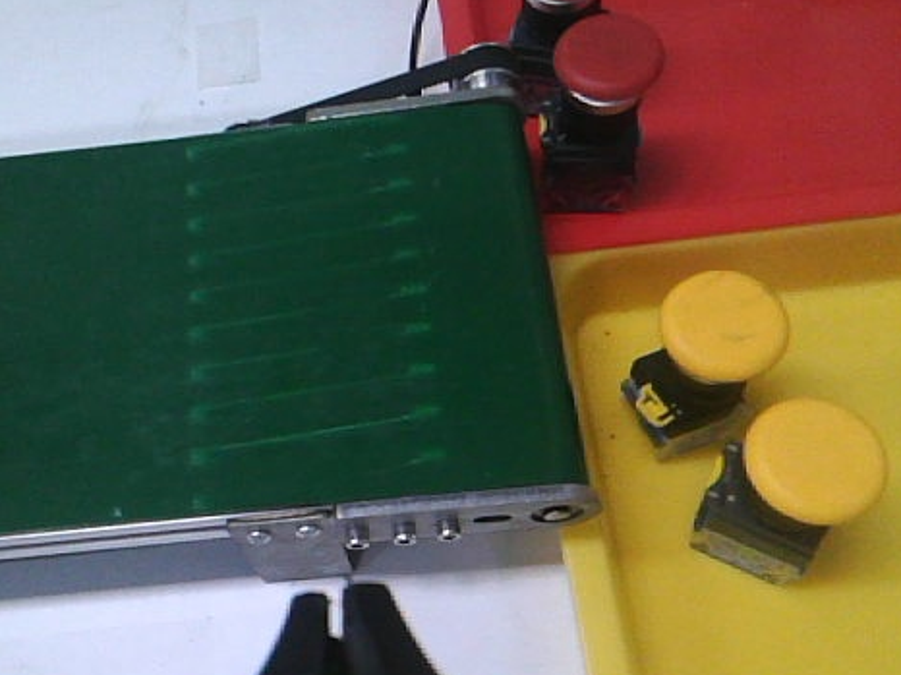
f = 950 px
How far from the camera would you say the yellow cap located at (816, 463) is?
27.0 centimetres
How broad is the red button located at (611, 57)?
3.7 centimetres
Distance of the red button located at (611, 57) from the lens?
33.4 centimetres
